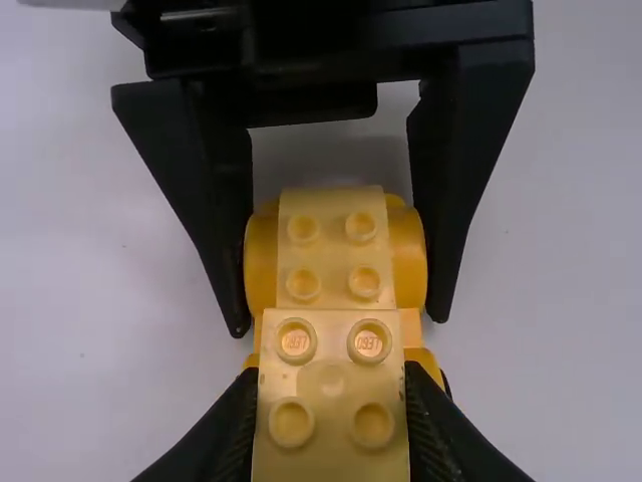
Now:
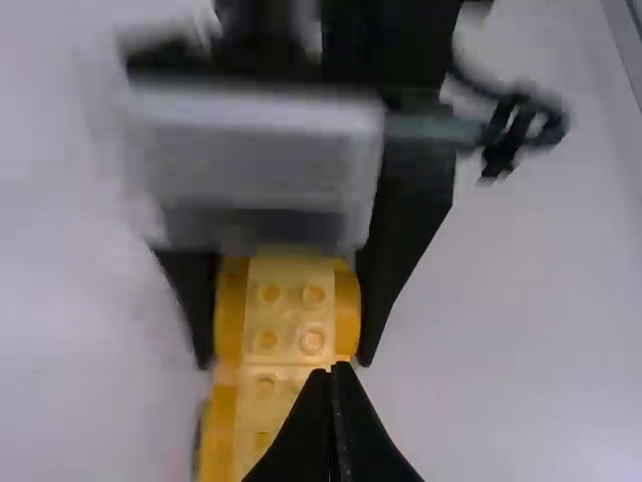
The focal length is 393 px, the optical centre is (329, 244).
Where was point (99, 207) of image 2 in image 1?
[124, 184]
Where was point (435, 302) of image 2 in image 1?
[515, 259]
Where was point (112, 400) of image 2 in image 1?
[138, 385]
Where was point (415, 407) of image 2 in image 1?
[498, 389]
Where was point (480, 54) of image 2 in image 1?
out of view
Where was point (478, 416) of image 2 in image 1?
[590, 401]
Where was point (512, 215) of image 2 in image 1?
[609, 146]
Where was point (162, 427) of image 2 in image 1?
[190, 415]
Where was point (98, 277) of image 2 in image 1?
[124, 255]
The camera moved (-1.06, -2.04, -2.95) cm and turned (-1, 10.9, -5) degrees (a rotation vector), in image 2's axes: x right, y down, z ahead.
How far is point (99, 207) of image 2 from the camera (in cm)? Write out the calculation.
In image 1: (124, 184)
Lens distortion: small
Corrected for the turn = (124, 184) rotated by (1, -10.9, 5) degrees = (24, 145)
Disparity in x = 24 - 99 = -75 px
Pixels from centre = 24 - 329 = -305 px
Depth = (focal length · move right - pixels from centre · move ahead) / disparity = (393 · (-1.06) - (-305) · (-2.95)) / (-75) = (-416.58 - 899.75) / (-75) = -1316.33 / (-75) = 17.6 cm
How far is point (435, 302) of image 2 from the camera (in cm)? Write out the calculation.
In image 1: (515, 259)
Lens distortion: small
Corrected for the turn = (515, 259) rotated by (1, -10.9, 5) degrees = (429, 263)
Disparity in y = 263 - 302 = -39 px
Pixels from centre = 263 - 244 = 19 px
Depth = (focal length · move down - pixels from centre · move ahead) / disparity = (393 · (-2.04) - 19 · (-2.95)) / (-39) = (-801.72 - (-56.05)) / (-39) = -745.67 / (-39) = 19.1 cm
